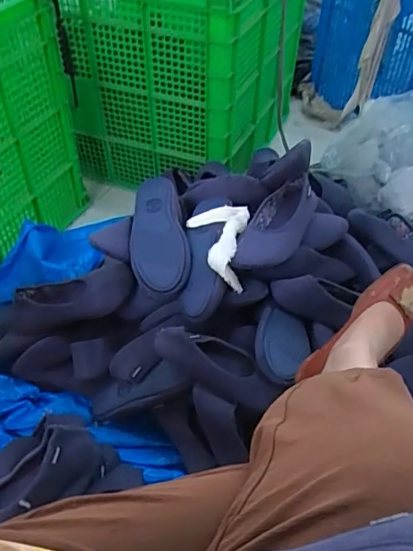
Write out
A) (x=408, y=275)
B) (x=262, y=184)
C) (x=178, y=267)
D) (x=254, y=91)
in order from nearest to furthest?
(x=408, y=275), (x=178, y=267), (x=262, y=184), (x=254, y=91)

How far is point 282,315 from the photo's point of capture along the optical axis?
0.882m

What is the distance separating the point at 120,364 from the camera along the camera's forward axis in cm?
90.3

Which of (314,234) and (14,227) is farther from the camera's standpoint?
(14,227)

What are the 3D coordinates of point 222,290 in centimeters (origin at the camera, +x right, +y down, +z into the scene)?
(2.7, 3.0, 84.6)

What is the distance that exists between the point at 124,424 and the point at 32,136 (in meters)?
0.734

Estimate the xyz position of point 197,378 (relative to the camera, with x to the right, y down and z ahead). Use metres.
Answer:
(-0.016, 0.178, 0.812)

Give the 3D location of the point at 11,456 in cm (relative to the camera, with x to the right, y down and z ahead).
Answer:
(-32.1, 29.9, 76.3)

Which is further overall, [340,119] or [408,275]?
[340,119]

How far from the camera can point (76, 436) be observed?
71.1 centimetres

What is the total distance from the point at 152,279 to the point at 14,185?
21.34 inches

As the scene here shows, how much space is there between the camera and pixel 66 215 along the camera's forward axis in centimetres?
142.0

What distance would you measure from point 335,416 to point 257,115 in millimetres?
1318

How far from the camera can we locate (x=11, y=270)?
116.9 centimetres

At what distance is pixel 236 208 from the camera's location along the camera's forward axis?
0.916 metres

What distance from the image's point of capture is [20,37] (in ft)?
3.663

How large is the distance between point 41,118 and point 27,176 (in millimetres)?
143

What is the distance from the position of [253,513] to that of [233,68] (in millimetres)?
1094

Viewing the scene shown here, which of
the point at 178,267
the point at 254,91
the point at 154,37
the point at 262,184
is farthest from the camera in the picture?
the point at 254,91

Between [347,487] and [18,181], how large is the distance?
1.130 metres

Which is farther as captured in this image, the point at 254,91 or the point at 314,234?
the point at 254,91

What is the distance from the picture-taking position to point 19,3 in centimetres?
107.7

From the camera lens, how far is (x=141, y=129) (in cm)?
141.2
